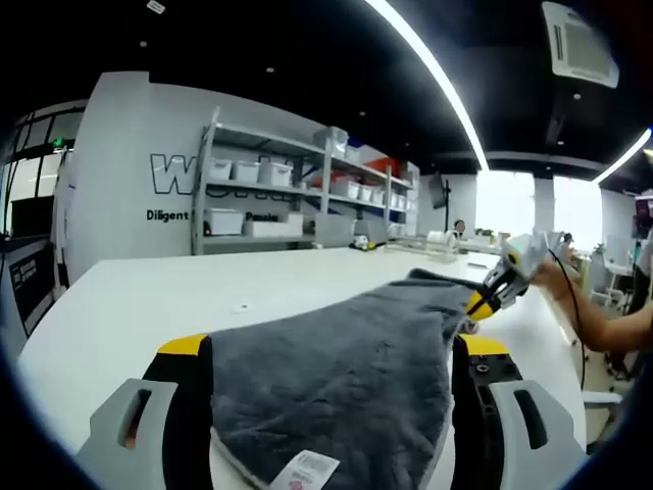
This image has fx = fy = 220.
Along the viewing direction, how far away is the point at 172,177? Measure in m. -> 1.888 m
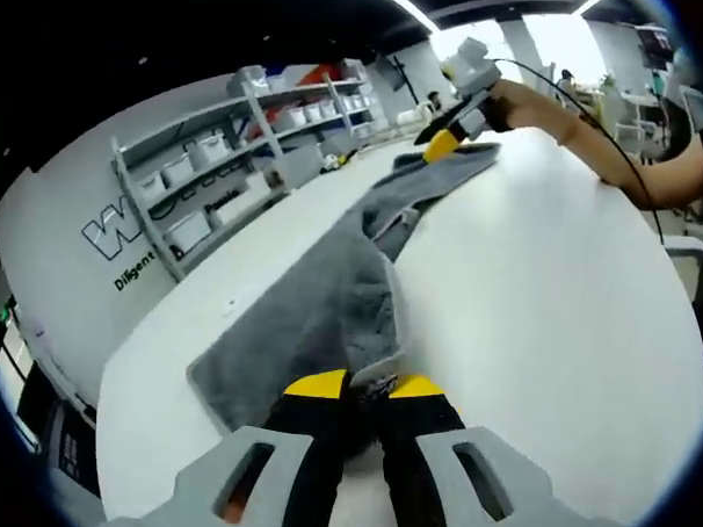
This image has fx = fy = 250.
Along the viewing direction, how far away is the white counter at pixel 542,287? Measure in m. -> 0.151 m
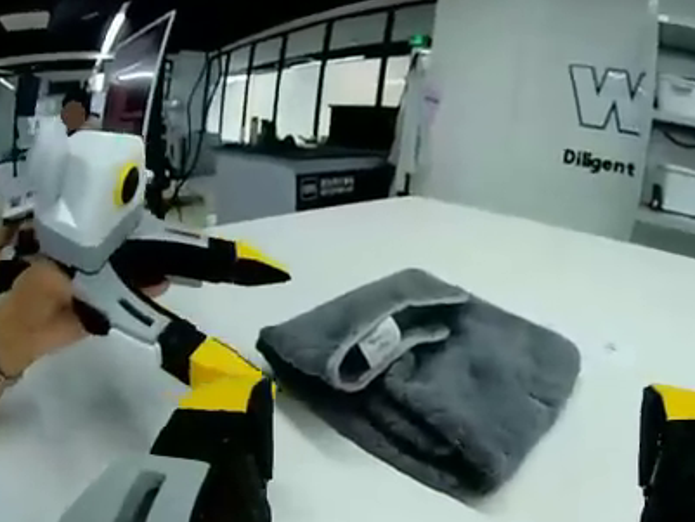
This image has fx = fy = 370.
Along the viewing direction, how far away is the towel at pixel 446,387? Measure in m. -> 0.233 m
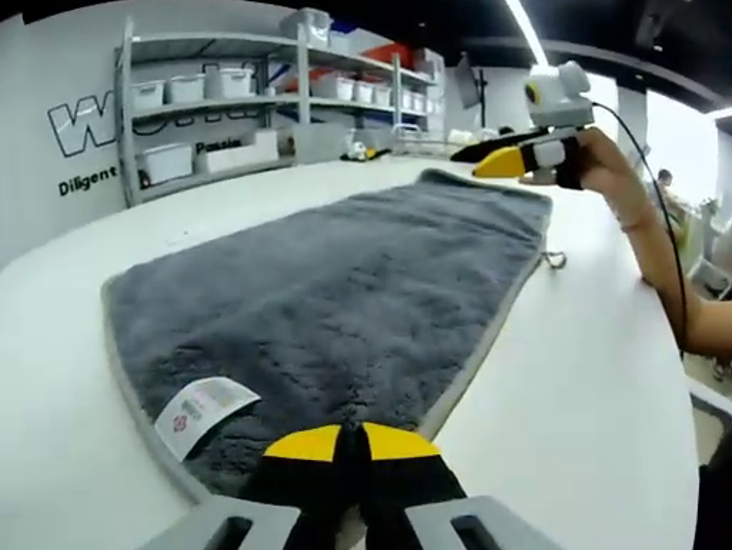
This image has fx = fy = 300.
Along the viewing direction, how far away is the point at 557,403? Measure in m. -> 0.122 m
